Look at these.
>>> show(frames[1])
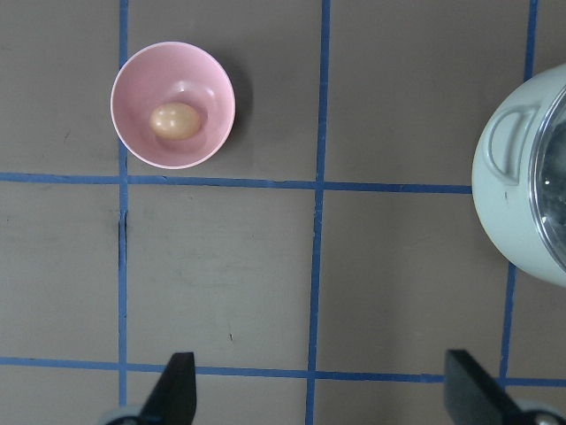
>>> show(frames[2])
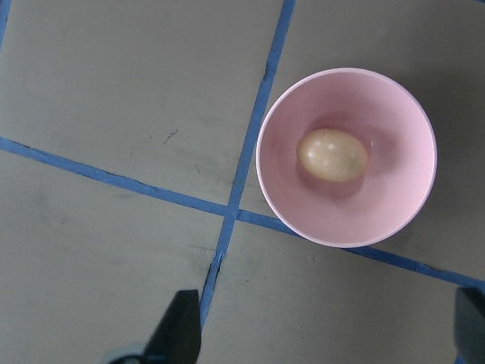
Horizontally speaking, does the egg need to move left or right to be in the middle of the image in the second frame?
Left
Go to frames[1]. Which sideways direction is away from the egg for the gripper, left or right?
Right
